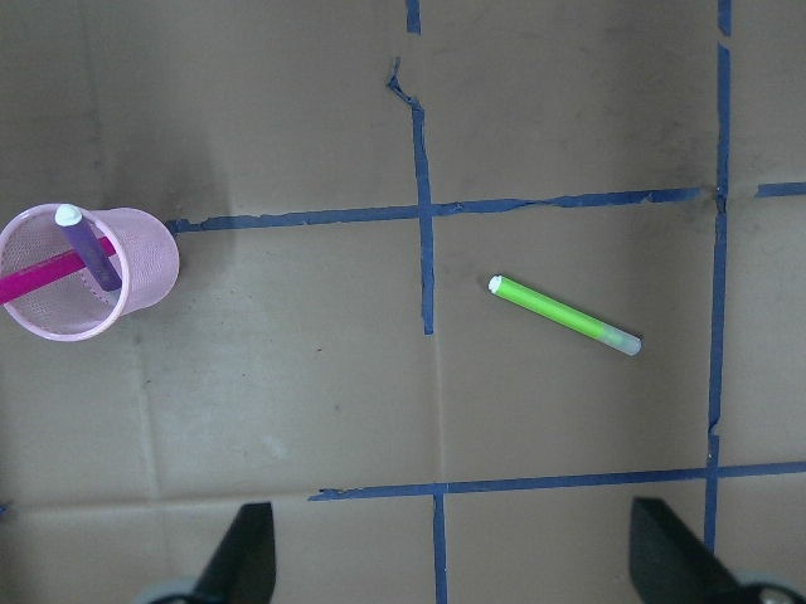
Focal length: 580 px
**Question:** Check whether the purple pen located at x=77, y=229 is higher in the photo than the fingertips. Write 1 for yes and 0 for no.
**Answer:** 1

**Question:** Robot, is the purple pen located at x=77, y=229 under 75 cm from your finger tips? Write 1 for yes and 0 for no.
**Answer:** 1

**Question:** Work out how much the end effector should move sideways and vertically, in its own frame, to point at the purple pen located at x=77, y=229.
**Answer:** 21.5 cm left, 8.5 cm up

